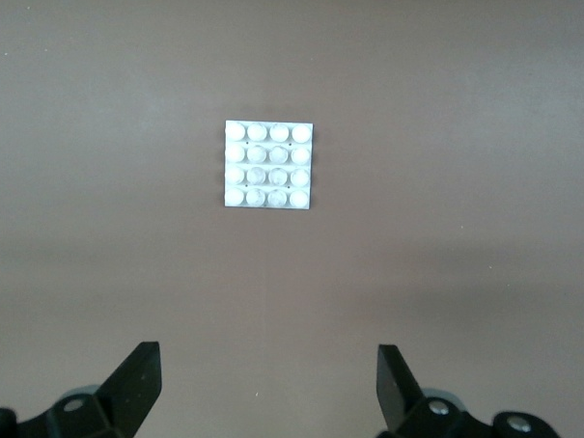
What's the depth to the spot at pixel (x=67, y=237)? (in centimetres) Format: JSON
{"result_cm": 59.1}
What's the depth of the spot at pixel (x=76, y=401) in this frame? (in centimetres) Format: JSON
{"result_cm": 13.3}
For this image, determine the depth of the spot at pixel (x=561, y=86). (in centimetres) Format: JSON
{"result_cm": 52.9}
depth of the spot at pixel (x=580, y=270)
(in centimetres) Format: JSON
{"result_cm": 56.6}
In this picture, how far from the camera is the spot at pixel (x=562, y=370)? (in centimetres) Format: JSON
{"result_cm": 59.0}
How far off is the spot at pixel (x=352, y=53) from whoever took this picture? (in centimetres) Format: JSON
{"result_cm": 53.4}
How far apart are the spot at pixel (x=534, y=3) and the spot at pixel (x=352, y=53) in real space, point to point? (in centimetres) Format: JSON
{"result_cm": 26.2}
More than 80 centimeters between the camera and the spot at pixel (x=534, y=3)? Format: JSON
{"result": false}
